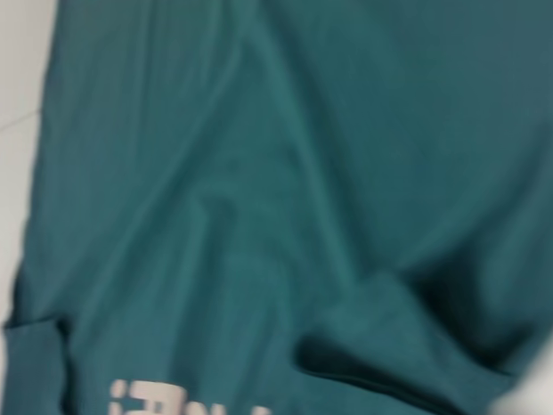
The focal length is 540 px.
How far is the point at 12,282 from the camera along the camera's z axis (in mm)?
522

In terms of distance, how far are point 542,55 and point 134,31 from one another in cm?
35.1

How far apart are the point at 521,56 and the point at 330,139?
0.111 meters

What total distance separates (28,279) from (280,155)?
0.300 meters

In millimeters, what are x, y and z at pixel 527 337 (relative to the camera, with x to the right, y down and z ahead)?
(110, 57, 237)

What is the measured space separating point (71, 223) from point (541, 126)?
15.45 inches

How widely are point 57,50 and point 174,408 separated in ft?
1.297

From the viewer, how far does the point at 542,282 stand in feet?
0.774

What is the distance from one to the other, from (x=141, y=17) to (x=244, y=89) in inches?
6.45

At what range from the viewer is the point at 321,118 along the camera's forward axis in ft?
1.098

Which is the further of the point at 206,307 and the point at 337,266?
the point at 206,307

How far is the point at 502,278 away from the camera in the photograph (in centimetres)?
24.3

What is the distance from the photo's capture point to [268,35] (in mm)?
379

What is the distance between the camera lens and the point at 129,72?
1.572 feet

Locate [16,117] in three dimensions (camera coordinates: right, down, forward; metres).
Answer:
(-0.289, -0.099, 0.608)

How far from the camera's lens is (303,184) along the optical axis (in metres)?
0.334

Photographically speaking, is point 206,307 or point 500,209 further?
point 206,307

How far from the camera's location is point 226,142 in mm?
386

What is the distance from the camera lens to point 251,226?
13.97 inches

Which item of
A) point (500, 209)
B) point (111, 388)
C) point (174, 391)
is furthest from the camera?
point (111, 388)

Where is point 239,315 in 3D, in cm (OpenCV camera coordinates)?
(-2.3, 6.9, 34.6)

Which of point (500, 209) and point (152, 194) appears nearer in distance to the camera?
point (500, 209)

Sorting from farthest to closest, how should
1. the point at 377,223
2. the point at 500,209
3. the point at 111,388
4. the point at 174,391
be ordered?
the point at 111,388, the point at 174,391, the point at 377,223, the point at 500,209
